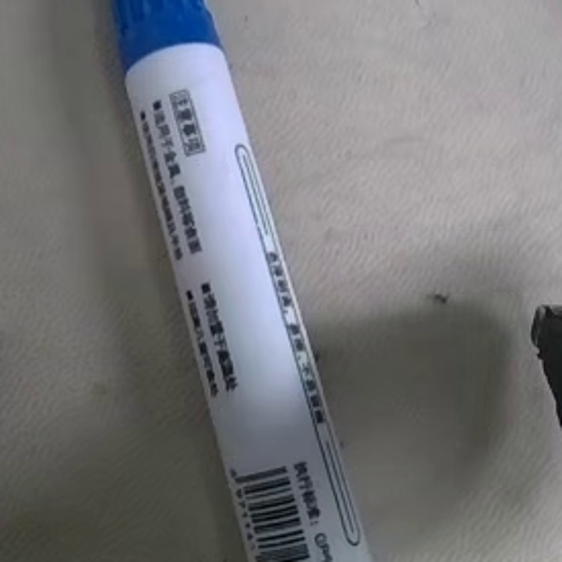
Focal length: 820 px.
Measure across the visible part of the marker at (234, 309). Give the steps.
Physical span ≈ 1.3 cm
Endpoints: (187, 323), (293, 293)
Span in the image = sqrt((293 - 187)^2 + (323 - 293)^2) = 110 px
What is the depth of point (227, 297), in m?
0.093
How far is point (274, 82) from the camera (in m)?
0.116
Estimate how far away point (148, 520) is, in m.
0.100
